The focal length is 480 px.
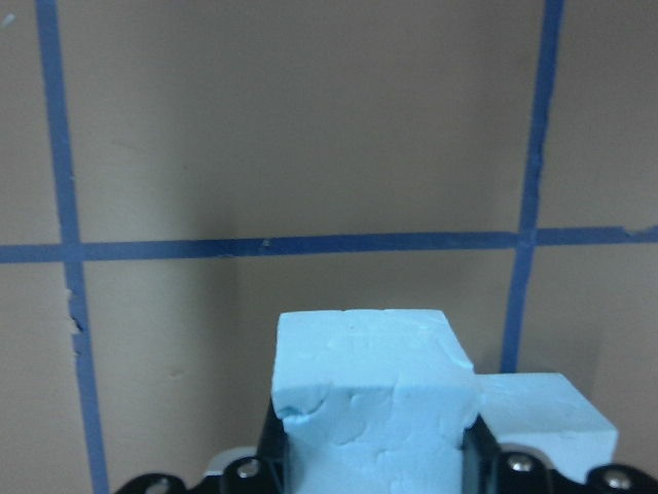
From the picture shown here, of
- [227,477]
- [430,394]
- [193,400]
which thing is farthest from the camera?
[193,400]

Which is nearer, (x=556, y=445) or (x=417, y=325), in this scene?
(x=417, y=325)

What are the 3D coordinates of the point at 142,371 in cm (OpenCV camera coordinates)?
(-10.5, 6.8, 26.4)

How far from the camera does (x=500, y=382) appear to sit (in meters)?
0.264

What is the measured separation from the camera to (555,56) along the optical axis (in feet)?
0.768

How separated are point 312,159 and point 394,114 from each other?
1.83 inches

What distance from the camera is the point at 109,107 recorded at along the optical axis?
0.230 m

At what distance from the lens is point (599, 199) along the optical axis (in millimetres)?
253

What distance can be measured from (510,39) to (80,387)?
290mm

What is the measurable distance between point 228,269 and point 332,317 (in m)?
0.093

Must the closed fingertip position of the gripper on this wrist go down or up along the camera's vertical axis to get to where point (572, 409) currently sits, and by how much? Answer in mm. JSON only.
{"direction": "down", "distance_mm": 23}

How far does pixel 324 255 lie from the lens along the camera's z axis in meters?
0.253

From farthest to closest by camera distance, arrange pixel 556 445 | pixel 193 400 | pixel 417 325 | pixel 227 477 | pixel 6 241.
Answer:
1. pixel 193 400
2. pixel 6 241
3. pixel 556 445
4. pixel 417 325
5. pixel 227 477

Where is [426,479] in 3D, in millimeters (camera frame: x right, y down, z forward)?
(21, 51, 106)

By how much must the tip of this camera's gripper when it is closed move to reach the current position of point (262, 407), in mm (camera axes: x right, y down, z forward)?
(-52, 33, 113)

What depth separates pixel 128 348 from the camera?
260mm

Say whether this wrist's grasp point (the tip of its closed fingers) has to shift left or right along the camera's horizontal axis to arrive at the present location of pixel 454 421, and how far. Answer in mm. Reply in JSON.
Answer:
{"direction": "right", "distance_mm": 22}

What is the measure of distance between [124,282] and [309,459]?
0.529 ft

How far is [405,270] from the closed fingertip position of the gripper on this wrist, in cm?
11.1

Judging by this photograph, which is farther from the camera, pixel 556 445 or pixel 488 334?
pixel 488 334

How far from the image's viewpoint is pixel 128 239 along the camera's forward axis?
9.66 inches

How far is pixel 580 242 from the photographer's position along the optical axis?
0.847 feet

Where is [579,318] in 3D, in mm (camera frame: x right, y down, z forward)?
(140, 39, 269)

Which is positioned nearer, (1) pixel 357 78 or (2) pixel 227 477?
(2) pixel 227 477

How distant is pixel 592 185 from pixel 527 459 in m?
0.188

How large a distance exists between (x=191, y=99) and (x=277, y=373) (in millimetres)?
152

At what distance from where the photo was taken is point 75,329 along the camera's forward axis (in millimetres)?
256
